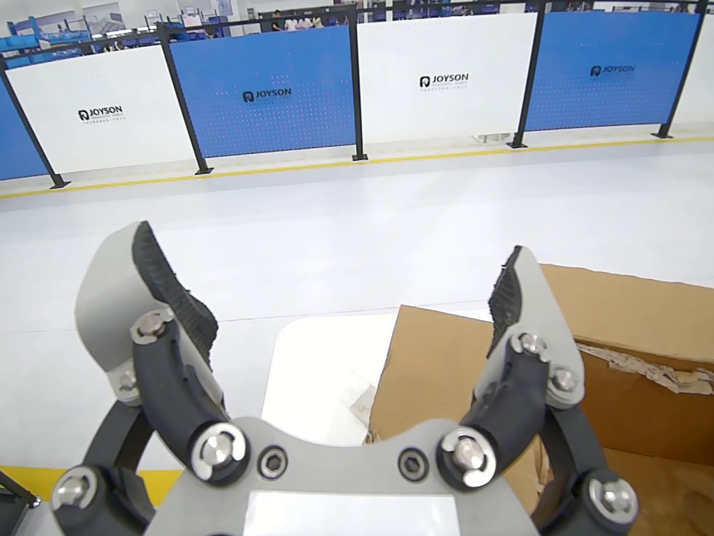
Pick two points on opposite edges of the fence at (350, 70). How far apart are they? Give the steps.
Actual size ≈ 112.3 cm
Edges: (346, 8), (357, 159)
Apparent size = √((357 - 346)² + (159 - 8)²) = 151 px
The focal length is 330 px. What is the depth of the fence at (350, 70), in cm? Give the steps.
Distance from the camera = focal length × actual size / apparent size = 330 × 112.3 / 151 = 245.4 cm
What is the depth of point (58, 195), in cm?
268.0
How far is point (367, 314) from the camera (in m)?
1.39
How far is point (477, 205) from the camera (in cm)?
212.6
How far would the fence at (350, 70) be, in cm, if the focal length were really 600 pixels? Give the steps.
Distance from the camera = focal length × actual size / apparent size = 600 × 112.3 / 151 = 446.2 cm
